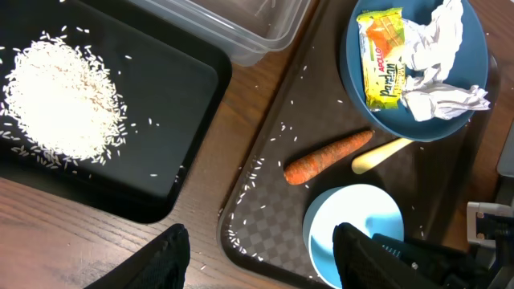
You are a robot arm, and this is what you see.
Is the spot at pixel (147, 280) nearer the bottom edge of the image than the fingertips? yes
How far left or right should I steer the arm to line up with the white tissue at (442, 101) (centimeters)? 22.7 centimeters to the right
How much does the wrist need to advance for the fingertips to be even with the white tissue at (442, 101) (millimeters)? 242 millimeters
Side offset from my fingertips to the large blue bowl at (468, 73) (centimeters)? 27.3 centimeters to the right
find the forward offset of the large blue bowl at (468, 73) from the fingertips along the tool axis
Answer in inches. 10.7 inches
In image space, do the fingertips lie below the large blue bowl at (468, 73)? yes
